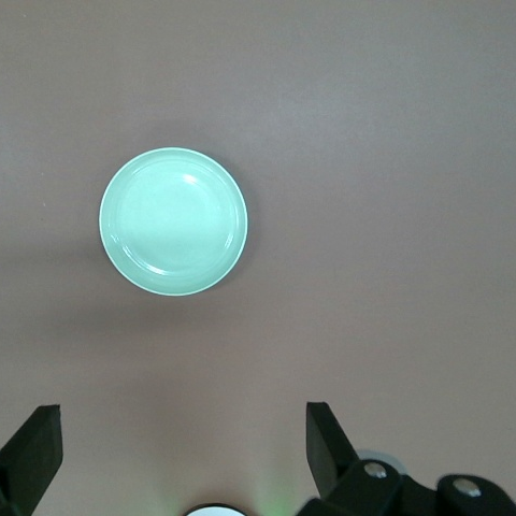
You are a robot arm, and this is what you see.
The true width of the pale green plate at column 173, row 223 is 20 centimeters.
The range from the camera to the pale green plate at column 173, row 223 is 57 centimeters.
